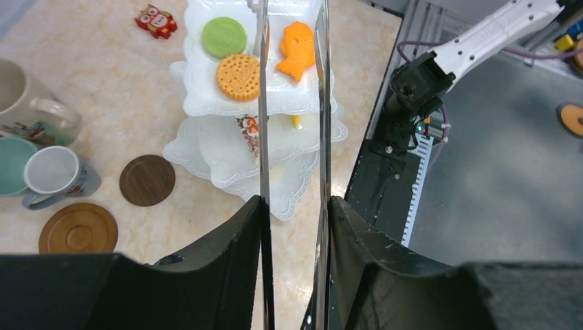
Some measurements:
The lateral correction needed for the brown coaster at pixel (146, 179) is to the left.
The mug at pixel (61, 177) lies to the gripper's left.
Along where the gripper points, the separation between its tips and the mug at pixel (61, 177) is 176 millimeters.
